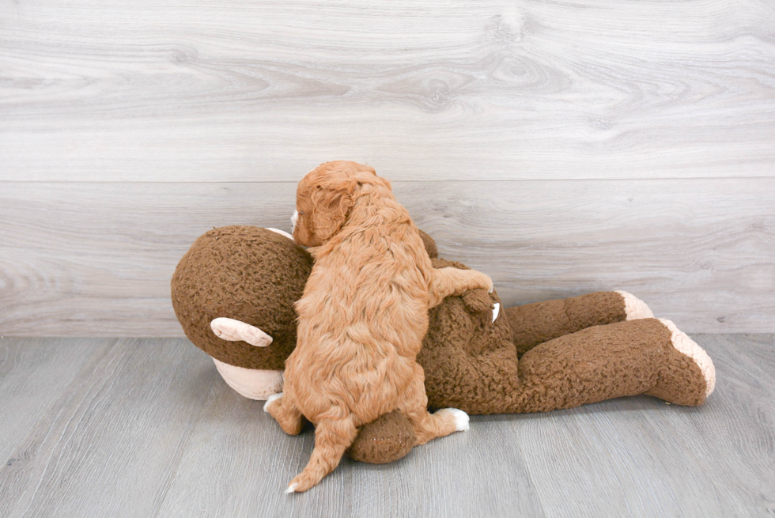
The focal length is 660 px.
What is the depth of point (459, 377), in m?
0.640
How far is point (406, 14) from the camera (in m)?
0.690
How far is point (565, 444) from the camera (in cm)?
62.2
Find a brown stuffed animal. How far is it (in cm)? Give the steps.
Position in the image: (456, 341)
Edge pixels: (175, 301), (713, 380)
Size in pixels = √((713 − 175)² + (380 − 301)²) = 544 px
Physical size ≈ 53.6 cm
Distance from the camera = focal length × physical size / size in pixels = 660 × 53.6 / 544 = 65.0 cm
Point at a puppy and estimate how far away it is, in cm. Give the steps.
Position in the image: (361, 315)
Edge pixels: (319, 482), (368, 168)
Size in pixels = √((368 − 319)² + (482 − 168)²) = 318 px
Physical size ≈ 28.3 cm
Distance from the camera = focal length × physical size / size in pixels = 660 × 28.3 / 318 = 58.7 cm
